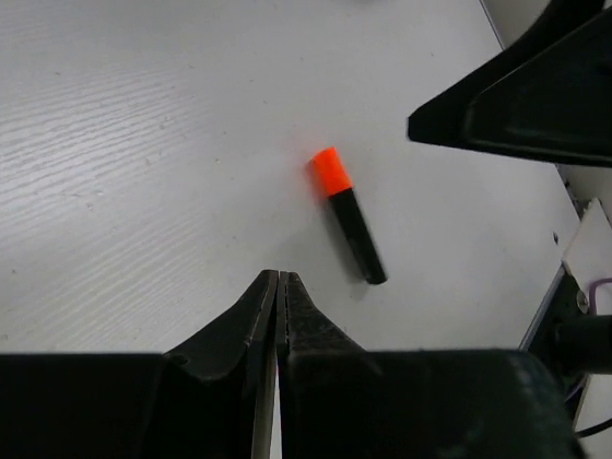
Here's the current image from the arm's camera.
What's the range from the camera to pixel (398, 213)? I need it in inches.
14.6 in.
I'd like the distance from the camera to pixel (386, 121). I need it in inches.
15.3 in.
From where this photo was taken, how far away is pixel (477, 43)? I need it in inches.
21.2 in.
